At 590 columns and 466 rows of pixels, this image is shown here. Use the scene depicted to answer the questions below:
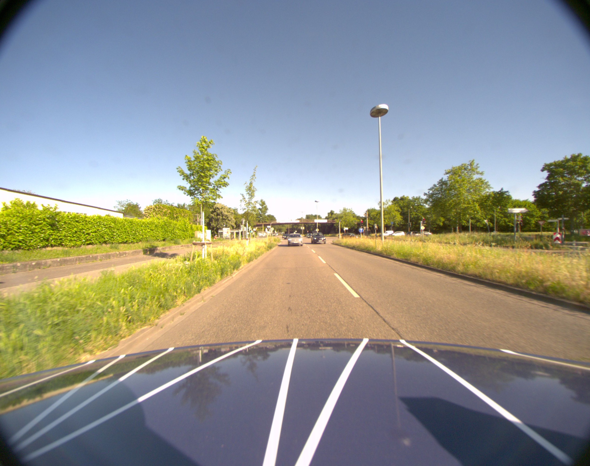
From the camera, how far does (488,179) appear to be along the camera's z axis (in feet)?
111

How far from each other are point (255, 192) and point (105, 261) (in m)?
10.5

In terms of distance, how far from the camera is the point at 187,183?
8.85 meters

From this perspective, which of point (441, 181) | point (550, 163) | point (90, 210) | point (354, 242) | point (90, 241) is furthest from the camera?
point (441, 181)

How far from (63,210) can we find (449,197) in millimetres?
45218

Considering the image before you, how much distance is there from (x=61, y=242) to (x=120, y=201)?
50284 mm

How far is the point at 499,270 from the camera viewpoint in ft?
19.2

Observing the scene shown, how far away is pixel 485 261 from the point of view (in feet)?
23.6

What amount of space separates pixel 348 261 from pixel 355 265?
144 cm

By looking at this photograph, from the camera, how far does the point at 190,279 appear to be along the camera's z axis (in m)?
6.54

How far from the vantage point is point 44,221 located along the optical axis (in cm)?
892

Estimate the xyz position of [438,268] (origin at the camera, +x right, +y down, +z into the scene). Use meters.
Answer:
(5.47, 1.26, 7.98)

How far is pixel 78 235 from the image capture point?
1055cm

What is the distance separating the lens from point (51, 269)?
7862mm

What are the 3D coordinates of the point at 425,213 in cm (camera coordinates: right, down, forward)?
(4384, -752, 7044)

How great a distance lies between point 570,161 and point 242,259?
44.5 m

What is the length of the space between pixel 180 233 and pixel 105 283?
1763 cm

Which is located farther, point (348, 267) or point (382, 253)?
point (382, 253)

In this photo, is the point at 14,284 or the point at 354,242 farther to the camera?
the point at 354,242

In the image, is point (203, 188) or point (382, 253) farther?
point (382, 253)

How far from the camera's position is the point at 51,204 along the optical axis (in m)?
10.9

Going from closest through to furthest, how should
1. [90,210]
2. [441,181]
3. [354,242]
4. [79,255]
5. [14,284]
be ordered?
[14,284] → [79,255] → [90,210] → [354,242] → [441,181]

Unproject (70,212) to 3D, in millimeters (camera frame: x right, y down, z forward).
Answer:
(-12912, -1311, 11837)
